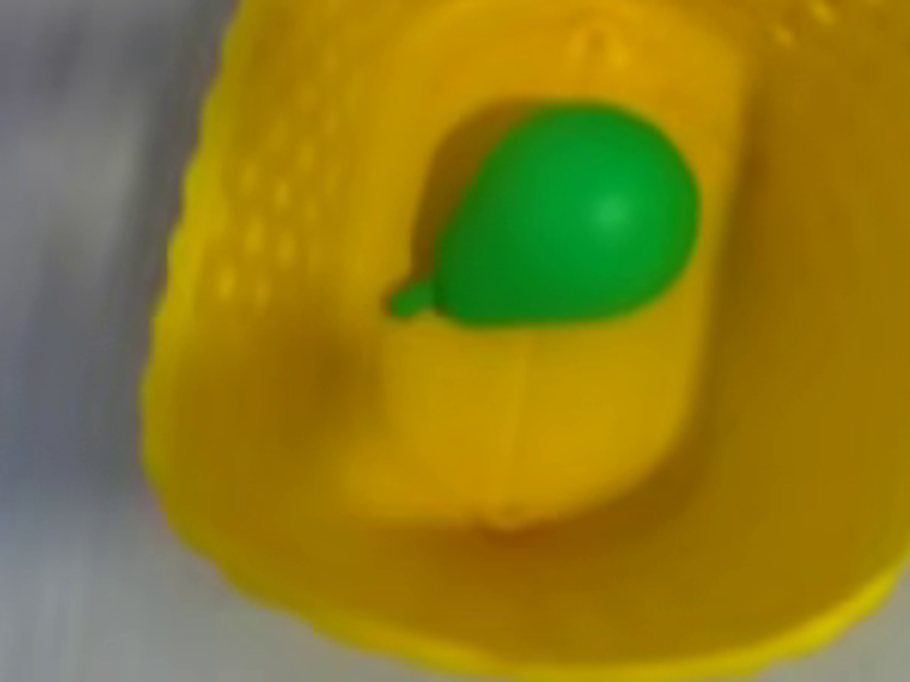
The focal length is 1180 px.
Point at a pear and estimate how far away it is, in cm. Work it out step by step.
Location: (561, 214)
Opposite edges: (516, 323), (640, 117)
Apparent size = √((640 - 516)² + (323 - 117)²) = 240 px
Real size ≈ 6.9 cm
Distance from the camera = focal length · real size / apparent size = 1180 · 6.9 / 240 = 33.9 cm
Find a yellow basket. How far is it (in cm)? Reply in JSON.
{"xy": [847, 415], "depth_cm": 32.8}
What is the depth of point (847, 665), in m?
0.403
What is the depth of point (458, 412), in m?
0.380
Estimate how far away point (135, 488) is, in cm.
37.2
